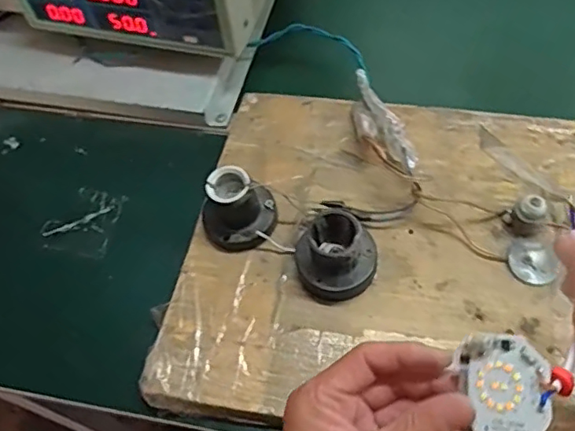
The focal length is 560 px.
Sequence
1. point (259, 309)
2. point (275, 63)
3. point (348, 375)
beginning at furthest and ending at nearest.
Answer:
point (275, 63) → point (259, 309) → point (348, 375)

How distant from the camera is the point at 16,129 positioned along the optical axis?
0.545 metres

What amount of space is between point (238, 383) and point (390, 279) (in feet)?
0.425

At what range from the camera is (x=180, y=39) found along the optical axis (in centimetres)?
50.7

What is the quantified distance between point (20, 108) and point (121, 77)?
0.342 ft

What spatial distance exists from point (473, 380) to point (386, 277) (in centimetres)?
14.2

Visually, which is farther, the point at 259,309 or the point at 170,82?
the point at 170,82

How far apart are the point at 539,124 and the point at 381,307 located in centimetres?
21.4

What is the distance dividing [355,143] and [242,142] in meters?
0.098

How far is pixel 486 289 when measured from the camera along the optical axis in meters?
0.396

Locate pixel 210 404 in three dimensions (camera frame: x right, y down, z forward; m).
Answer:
(-0.051, 0.127, 0.383)

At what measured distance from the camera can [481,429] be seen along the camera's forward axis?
0.878 ft

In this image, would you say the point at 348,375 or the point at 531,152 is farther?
the point at 531,152

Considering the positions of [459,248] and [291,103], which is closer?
[459,248]

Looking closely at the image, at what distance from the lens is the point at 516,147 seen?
17.77 inches

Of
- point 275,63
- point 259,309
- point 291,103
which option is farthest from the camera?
point 275,63

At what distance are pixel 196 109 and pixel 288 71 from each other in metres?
0.177

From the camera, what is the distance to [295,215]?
1.459 feet

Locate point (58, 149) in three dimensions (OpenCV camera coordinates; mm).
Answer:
(-208, -60, 526)

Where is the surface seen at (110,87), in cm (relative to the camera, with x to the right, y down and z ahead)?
(-16.7, -12.1, 54.0)

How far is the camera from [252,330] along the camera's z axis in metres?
0.403

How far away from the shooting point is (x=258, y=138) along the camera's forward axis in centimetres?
49.1

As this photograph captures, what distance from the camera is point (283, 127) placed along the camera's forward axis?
495 millimetres
